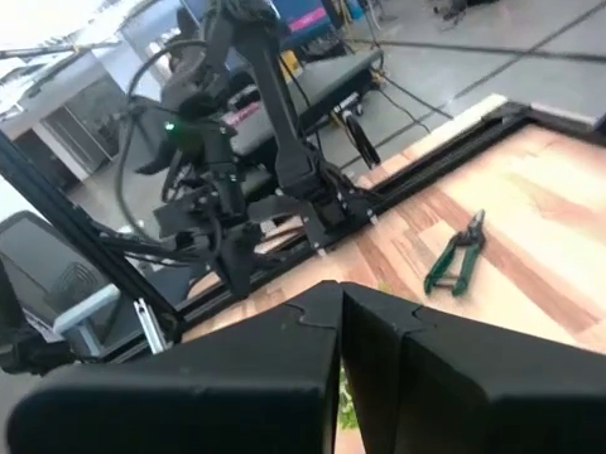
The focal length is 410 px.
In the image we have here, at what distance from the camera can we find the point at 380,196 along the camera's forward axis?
74.4 cm

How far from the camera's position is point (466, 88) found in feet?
9.894

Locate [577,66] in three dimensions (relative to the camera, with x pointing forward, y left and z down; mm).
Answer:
(2501, -1677, -983)

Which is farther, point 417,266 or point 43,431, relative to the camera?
point 417,266

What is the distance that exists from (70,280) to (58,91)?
3.313 metres

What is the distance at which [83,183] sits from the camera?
4.592 metres

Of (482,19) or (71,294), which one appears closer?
(71,294)

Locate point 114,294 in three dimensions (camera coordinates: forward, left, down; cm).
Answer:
(136.9, 63.2, 22.6)

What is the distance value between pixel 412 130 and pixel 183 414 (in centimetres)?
307.6

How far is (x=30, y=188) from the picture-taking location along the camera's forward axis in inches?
23.99

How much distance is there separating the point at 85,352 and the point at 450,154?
139.9cm

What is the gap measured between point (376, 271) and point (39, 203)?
51.9cm

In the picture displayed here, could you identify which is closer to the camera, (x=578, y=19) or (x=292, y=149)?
(x=292, y=149)

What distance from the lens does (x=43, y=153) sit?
4257mm

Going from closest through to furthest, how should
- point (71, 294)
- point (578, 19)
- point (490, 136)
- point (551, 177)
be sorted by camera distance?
point (551, 177) → point (490, 136) → point (71, 294) → point (578, 19)

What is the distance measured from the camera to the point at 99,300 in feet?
4.475

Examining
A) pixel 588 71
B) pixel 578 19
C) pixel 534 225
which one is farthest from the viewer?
pixel 578 19

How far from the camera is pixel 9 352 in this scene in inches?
27.31

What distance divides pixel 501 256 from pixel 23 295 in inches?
67.17

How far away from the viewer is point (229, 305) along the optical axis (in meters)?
0.757

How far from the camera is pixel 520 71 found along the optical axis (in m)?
2.845

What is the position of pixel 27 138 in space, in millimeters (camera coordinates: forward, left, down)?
(4174, 2824, -911)

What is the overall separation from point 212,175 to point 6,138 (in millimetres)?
372
